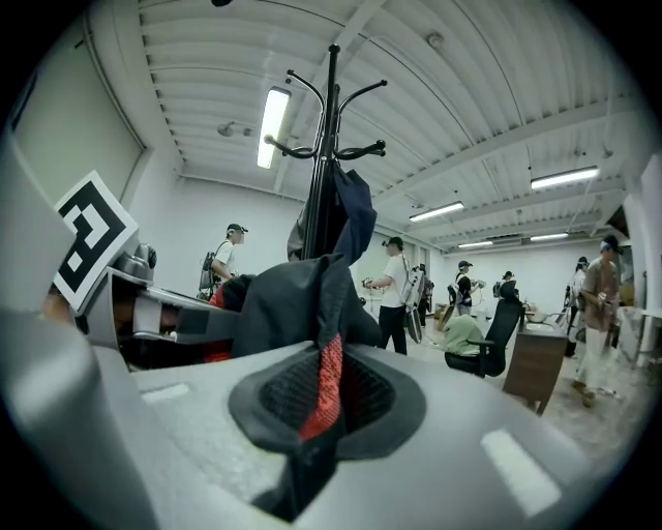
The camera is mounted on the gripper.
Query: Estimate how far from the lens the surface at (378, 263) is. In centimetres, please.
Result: 422 cm
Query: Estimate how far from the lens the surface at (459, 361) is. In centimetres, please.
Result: 107 cm
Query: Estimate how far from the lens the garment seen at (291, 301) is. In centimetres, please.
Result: 10 cm
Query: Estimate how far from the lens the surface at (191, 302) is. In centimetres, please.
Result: 9 cm
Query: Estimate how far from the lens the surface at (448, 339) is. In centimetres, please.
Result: 135 cm
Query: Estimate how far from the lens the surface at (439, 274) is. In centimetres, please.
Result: 429 cm
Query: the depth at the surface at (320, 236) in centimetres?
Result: 28 cm
